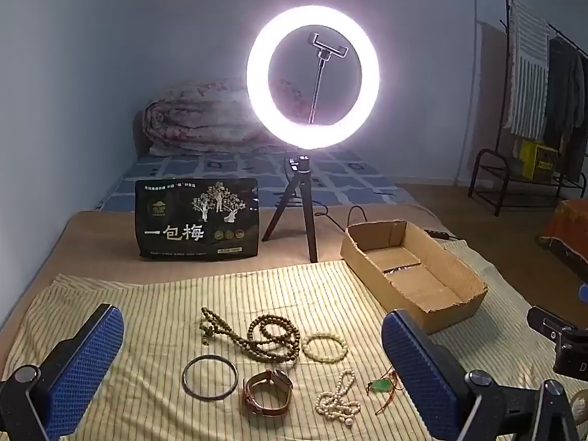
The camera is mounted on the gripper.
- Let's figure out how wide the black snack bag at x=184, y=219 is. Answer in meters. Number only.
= 0.154
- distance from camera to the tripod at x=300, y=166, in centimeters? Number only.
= 57.2
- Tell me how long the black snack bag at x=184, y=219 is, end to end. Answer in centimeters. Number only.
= 23.3
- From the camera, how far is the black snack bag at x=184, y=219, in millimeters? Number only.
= 573
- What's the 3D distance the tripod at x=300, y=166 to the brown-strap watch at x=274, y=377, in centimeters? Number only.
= 37.6
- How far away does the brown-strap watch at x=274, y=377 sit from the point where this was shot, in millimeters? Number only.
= 338
